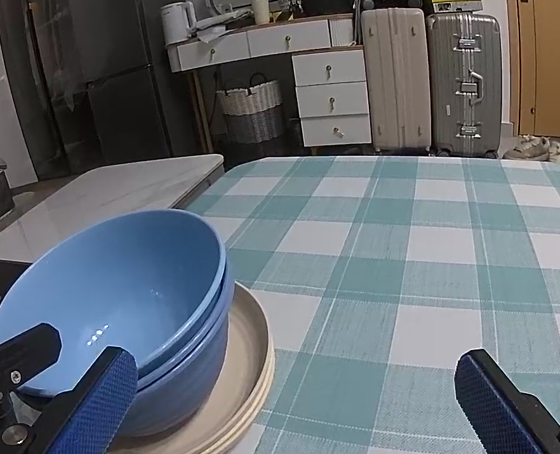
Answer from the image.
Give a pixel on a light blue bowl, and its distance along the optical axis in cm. (113, 286), 28.4 cm
